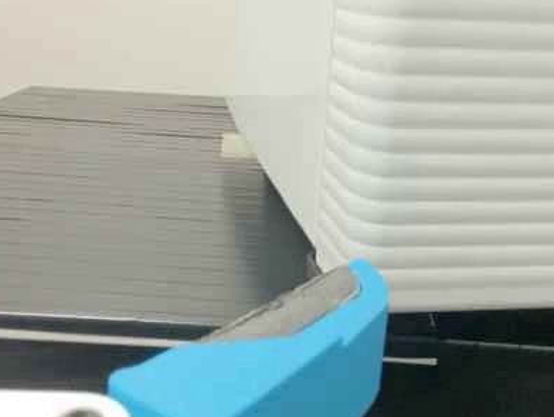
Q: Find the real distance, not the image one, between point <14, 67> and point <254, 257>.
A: 27 inches
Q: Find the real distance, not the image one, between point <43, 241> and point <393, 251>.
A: 9 inches
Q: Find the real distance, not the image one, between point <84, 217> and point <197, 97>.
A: 17 inches
